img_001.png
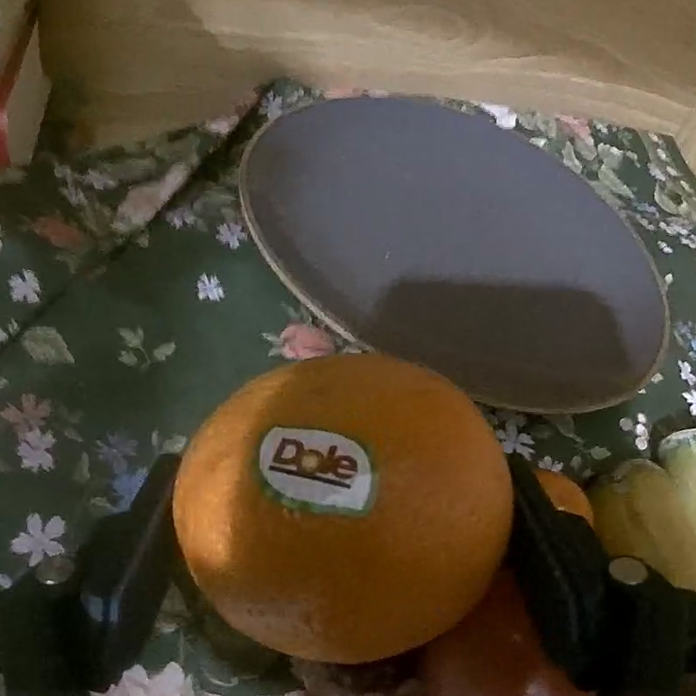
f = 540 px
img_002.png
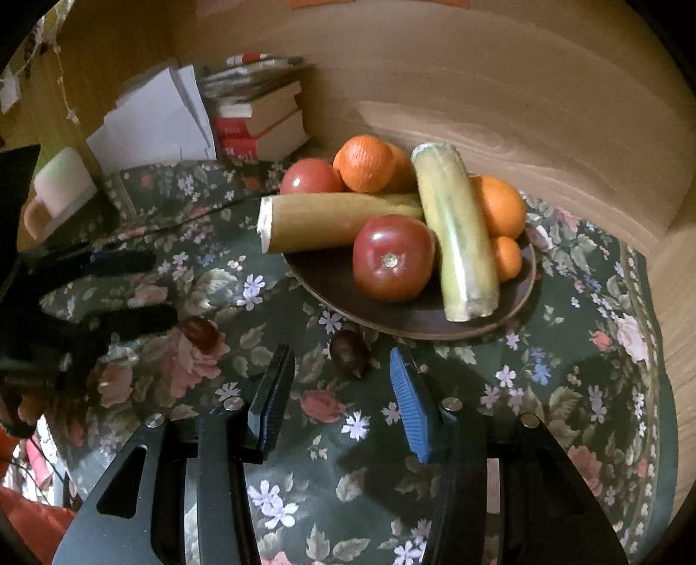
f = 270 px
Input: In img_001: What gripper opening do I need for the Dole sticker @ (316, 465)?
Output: 1.9 centimetres
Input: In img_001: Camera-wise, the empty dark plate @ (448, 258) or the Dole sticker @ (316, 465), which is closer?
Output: the Dole sticker
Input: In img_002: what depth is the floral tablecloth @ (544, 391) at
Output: 12.2 centimetres
